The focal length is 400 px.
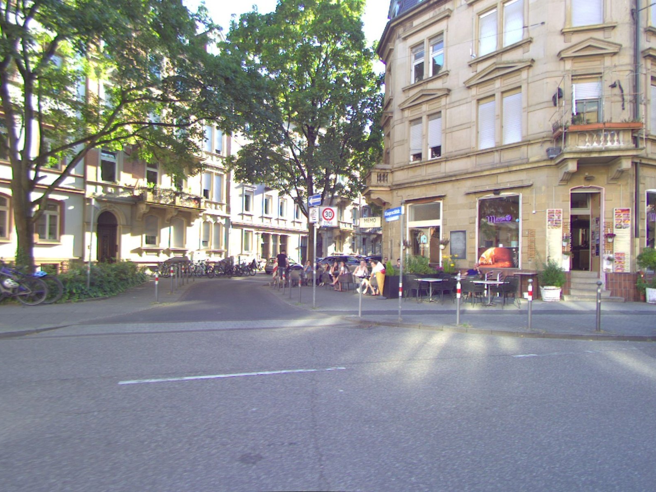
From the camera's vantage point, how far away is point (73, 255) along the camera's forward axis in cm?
2243

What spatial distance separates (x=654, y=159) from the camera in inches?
578

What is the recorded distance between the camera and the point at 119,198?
2464 cm

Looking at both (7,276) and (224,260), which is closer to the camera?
(7,276)

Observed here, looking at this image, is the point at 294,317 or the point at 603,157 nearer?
the point at 294,317

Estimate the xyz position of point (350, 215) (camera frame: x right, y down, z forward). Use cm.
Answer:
(278, -376, 5160)

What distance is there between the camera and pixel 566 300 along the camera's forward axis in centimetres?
1328

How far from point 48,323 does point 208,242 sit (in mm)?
23692

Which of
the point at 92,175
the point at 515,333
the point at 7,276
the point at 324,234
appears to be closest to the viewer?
the point at 515,333

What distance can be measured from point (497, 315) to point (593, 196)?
24.7 feet

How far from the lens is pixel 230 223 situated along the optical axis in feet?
109

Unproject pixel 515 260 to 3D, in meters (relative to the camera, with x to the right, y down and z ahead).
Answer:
(6.98, 0.51, 15.47)

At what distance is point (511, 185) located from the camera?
51.4 ft

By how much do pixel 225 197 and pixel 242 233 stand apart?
3.39 metres

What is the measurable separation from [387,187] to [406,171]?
50.3 inches

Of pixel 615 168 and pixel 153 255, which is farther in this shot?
pixel 153 255

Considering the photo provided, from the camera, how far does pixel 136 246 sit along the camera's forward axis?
25909 mm

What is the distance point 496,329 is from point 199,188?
26.1 metres

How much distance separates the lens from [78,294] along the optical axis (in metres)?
11.4

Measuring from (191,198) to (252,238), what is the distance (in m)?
7.97

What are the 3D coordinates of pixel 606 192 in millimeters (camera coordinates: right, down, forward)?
(9541, -1754, 14386)

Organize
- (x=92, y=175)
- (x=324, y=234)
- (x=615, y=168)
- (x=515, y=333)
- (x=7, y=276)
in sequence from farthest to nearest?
(x=324, y=234) → (x=92, y=175) → (x=615, y=168) → (x=7, y=276) → (x=515, y=333)

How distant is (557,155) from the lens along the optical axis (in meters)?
14.0
